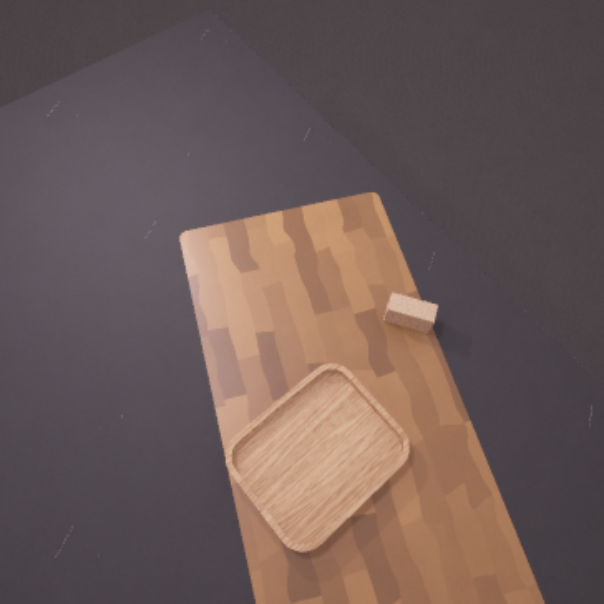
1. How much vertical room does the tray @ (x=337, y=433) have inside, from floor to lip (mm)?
15 millimetres
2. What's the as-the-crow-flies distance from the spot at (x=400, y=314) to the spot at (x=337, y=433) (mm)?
174 millimetres
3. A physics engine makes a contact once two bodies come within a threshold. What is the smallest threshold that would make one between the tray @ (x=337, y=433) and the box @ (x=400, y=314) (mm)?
93 millimetres
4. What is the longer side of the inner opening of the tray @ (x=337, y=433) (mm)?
176 millimetres
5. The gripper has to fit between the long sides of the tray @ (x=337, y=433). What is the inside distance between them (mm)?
141 millimetres
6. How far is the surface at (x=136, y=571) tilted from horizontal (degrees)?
0 degrees
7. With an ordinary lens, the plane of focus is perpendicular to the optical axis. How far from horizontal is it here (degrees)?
24 degrees
